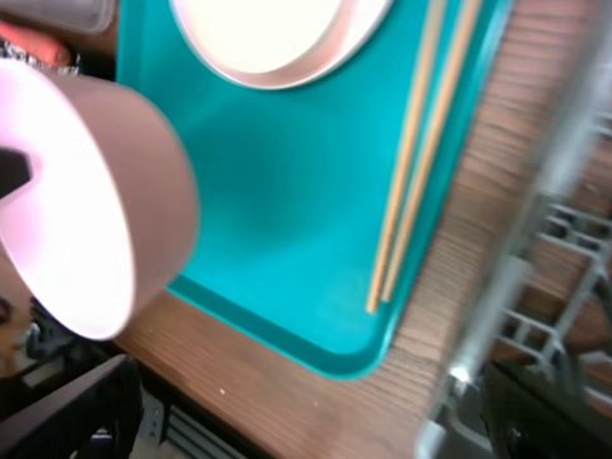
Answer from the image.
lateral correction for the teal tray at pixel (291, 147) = left
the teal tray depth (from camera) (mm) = 316
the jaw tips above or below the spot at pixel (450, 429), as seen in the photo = above
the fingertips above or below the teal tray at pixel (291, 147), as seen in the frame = below
